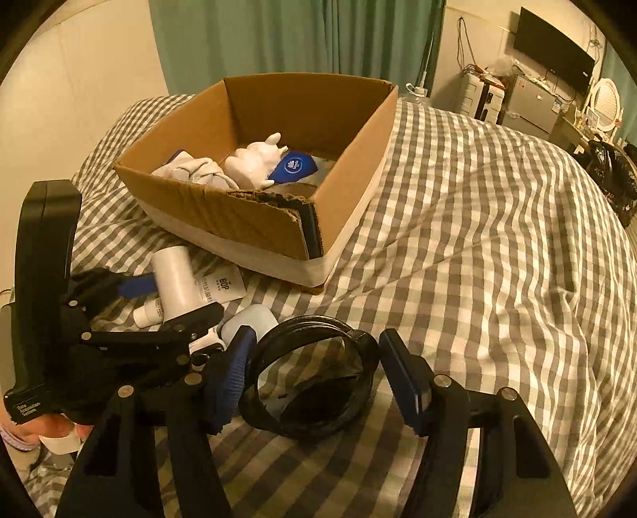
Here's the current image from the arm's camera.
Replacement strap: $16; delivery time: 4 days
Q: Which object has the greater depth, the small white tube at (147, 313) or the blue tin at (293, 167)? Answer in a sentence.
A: The blue tin is further.
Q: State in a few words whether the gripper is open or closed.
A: Open, with fingers apart
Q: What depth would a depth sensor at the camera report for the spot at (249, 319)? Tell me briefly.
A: Looks like 193 mm.
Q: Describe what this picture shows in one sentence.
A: A black gripper reaches over a bed with checked bedding, where an open cardboard box holding a white toy-like figure sits near some white containers, with curtains and a dark screen in the background.
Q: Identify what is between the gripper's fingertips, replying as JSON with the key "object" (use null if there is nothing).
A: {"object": "black ring-shaped object"}
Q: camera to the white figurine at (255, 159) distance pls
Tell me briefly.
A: 233 mm.
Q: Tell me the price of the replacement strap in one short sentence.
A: The replacement strap costs $16.
